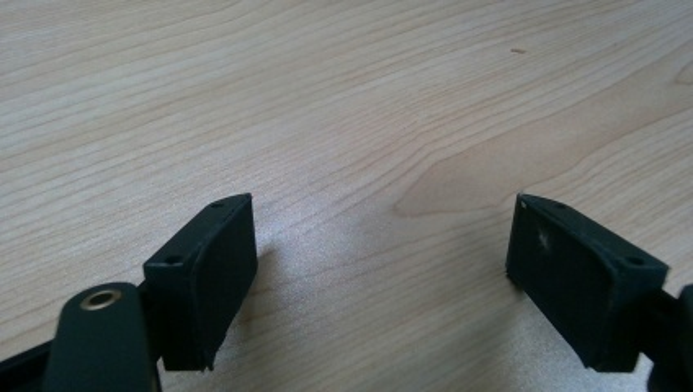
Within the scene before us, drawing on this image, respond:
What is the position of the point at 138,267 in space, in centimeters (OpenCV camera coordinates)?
(-5.9, 2.0, 10.0)

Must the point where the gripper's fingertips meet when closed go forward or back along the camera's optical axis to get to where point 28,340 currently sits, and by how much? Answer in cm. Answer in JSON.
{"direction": "back", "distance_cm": 2.4}

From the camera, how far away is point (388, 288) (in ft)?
0.317

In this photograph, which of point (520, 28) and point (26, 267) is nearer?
point (26, 267)

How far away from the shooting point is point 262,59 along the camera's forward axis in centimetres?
13.8

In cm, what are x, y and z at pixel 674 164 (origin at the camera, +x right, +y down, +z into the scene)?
(10.8, -1.1, 11.6)

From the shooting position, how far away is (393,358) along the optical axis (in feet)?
0.291

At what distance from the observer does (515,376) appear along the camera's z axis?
3.42 inches

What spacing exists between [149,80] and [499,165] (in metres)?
0.129

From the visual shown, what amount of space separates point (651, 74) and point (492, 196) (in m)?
0.089

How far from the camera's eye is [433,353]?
0.292ft

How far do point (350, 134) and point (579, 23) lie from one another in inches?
4.45

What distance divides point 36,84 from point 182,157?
70 millimetres

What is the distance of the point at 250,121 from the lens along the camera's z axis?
124 millimetres

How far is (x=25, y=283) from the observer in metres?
0.097

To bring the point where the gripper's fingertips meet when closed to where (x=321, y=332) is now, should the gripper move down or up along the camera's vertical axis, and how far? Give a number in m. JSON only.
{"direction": "down", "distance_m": 0.028}

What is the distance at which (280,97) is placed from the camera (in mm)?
129

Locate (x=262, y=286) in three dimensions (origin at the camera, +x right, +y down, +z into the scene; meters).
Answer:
(-0.023, 0.025, 0.097)

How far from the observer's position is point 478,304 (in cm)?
9.5

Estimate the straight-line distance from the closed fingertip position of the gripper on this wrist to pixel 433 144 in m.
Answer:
0.032

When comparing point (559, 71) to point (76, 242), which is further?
point (559, 71)

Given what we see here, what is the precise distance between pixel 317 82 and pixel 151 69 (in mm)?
65

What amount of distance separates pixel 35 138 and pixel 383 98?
0.397 ft

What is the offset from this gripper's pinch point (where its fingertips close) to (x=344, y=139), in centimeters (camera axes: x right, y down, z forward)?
(-1.0, -2.7, 0.6)
